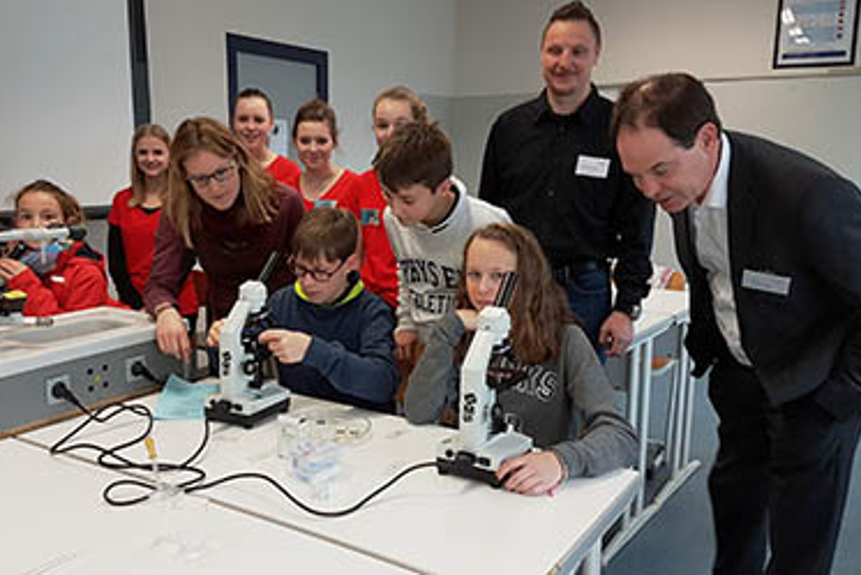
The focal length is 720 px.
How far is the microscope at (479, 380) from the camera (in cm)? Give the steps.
Opposite edges: (516, 273), (465, 478)
Physical span ≈ 36.8 cm
Span in pixels = √((516 - 465)² + (478 - 273)²) = 211 px
Depth = focal length · physical span / span in pixels = 720 · 36.8 / 211 = 125.6 cm
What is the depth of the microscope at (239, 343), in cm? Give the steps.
Opposite edges: (274, 252), (243, 426)
Physical span ≈ 38.2 cm
Span in pixels = √((274 - 243)² + (426 - 252)²) = 177 px
Depth = focal length · physical span / span in pixels = 720 · 38.2 / 177 = 155.4 cm
